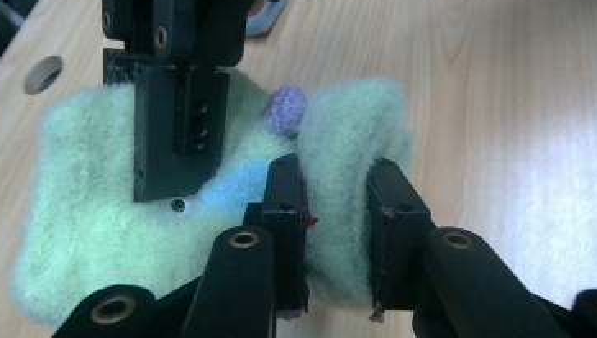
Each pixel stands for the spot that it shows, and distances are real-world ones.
direct distance point (468,169)–point (468,182)	0.008 meters.
lens-to-point (492,53) distance	0.230 meters.
excess range of point (468,169) relative to point (176,91)	0.122 meters.
distance from point (220,246) to point (548,268)	0.177 meters.
farther one between point (468,182) and point (246,263)	Point (468,182).
nearer item, point (220,246) vs point (548,268)	Point (220,246).
